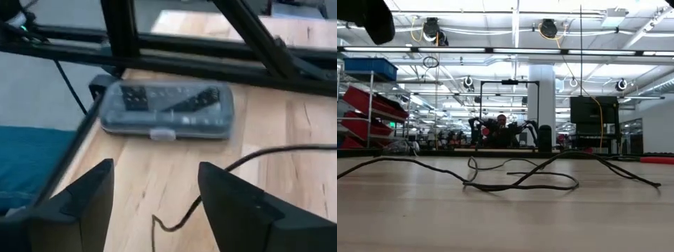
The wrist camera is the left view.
What is the depth gap between the gripper fingertips and the grey rectangular plastic case located at column 167, row 107, along the approach direction only? Reply in plain English.

17.0 cm or so.

how much left or right till im lined up with the grey rectangular plastic case located at column 167, row 107
Reply in plain English.

Approximately 2.6 cm to the right.

